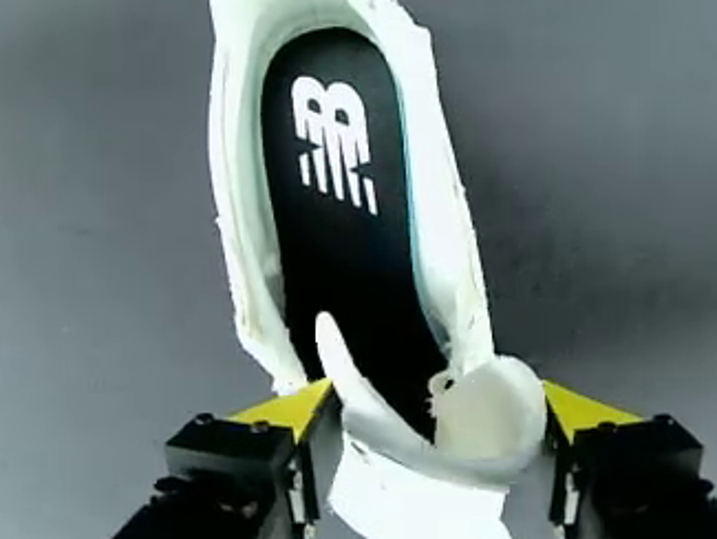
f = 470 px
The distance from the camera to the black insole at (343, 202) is 19 cm.
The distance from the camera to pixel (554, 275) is 22 cm.
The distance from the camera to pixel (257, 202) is 18 cm.
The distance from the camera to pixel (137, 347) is 26 cm.
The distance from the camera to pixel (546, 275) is 22 cm.
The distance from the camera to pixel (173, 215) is 24 cm.
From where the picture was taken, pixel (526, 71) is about 20 cm away.
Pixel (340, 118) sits 18 cm from the camera.
